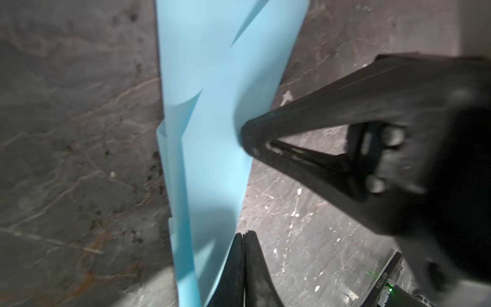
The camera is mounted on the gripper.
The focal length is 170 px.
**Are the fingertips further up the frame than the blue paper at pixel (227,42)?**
No

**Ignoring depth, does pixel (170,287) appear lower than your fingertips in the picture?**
Yes

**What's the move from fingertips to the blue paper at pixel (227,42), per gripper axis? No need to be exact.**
Left: 1 cm, up: 9 cm, forward: 4 cm

